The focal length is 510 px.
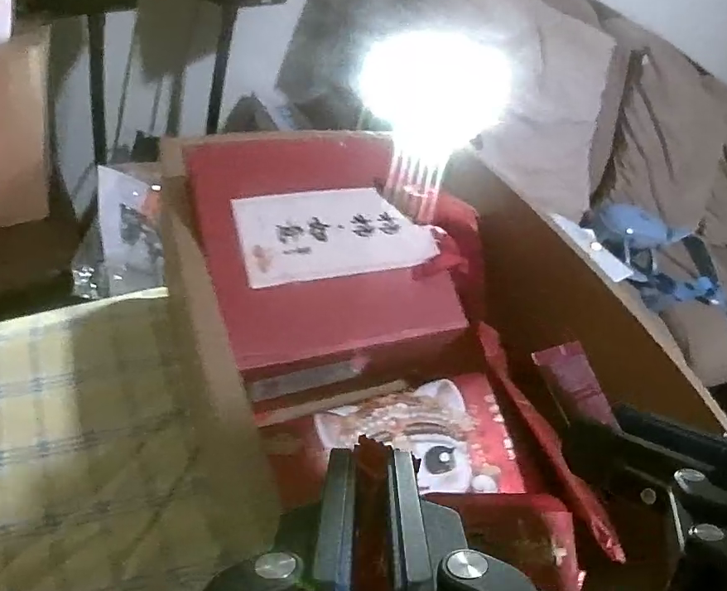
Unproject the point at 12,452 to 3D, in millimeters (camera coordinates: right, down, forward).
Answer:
(-199, 84, 228)

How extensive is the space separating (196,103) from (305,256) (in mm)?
918

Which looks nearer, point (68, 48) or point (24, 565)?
point (24, 565)

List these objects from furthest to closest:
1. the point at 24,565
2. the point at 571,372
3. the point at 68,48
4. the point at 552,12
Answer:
the point at 552,12 → the point at 68,48 → the point at 24,565 → the point at 571,372

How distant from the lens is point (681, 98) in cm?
114.3

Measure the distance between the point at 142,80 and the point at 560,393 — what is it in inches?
40.49

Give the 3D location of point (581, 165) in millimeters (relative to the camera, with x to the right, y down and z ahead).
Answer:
(476, -293, 1029)

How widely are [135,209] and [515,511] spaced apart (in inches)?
24.07

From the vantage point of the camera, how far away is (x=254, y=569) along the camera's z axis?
0.239 feet

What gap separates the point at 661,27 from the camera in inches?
49.96

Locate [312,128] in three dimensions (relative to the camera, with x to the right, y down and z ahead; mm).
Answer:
(-93, -307, 899)

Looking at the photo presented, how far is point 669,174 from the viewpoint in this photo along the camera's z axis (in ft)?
3.948

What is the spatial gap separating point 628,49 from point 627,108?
0.523ft

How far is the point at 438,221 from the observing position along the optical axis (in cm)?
27.1

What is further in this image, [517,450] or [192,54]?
[192,54]

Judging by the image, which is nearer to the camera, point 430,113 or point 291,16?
point 430,113

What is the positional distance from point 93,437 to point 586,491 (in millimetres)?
276

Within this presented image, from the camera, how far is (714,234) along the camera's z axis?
1399mm

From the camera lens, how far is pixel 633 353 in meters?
0.269

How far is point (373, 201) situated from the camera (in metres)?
0.265

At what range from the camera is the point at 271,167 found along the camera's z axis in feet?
0.837

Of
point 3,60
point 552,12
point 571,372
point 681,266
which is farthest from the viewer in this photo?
point 681,266

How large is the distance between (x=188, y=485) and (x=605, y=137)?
123.3 cm
